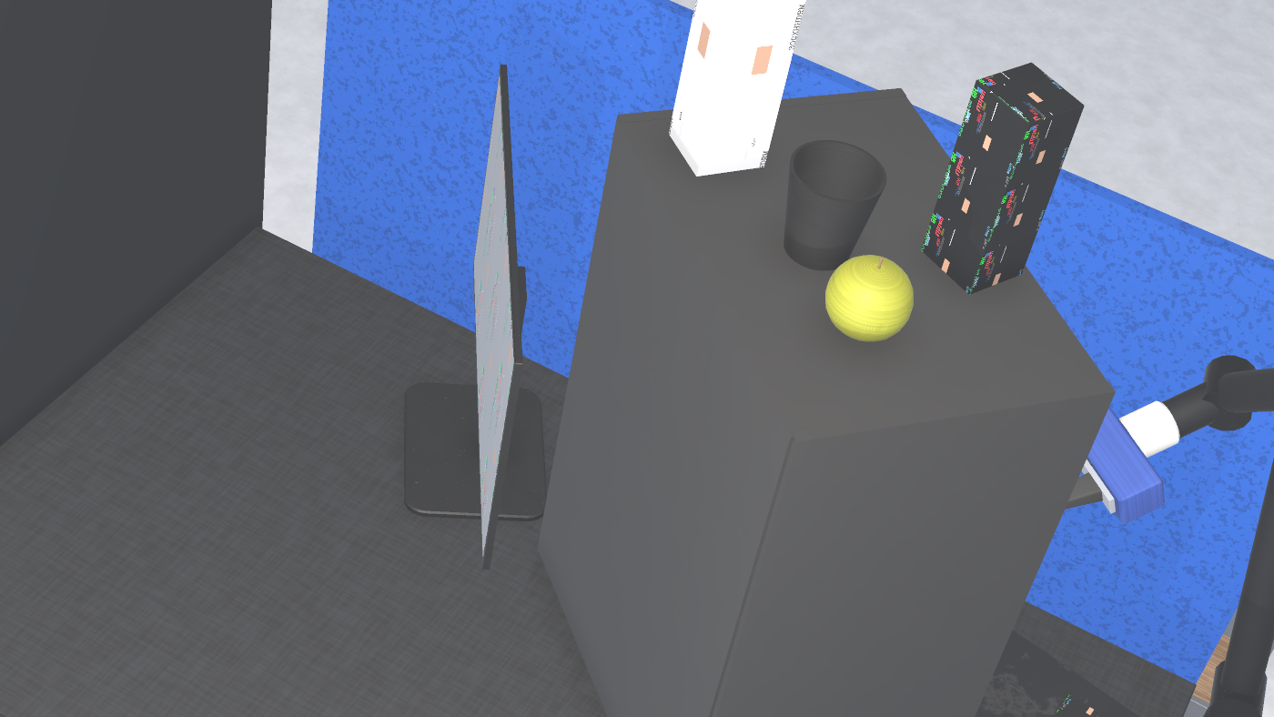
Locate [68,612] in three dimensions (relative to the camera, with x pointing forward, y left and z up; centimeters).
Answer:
(226.8, 61.8, -27.7)

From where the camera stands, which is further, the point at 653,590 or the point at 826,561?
the point at 653,590

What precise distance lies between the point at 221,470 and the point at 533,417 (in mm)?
388

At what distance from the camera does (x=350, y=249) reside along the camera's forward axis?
297.7 centimetres

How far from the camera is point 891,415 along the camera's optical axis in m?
1.77

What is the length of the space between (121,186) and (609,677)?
2.636 ft

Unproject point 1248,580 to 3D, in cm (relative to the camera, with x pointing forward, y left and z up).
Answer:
(210.8, -61.8, -22.5)

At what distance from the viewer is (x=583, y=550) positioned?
227.9 cm

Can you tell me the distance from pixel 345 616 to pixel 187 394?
391mm

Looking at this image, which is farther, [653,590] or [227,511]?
[227,511]

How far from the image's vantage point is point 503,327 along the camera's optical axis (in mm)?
2219

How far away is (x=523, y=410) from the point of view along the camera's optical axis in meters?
2.59

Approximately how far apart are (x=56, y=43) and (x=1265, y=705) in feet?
7.70

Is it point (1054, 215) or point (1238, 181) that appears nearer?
point (1054, 215)

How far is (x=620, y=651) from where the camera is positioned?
220.8 centimetres

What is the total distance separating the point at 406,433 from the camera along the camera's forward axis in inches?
99.57

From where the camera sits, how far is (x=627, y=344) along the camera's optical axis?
2.07 m
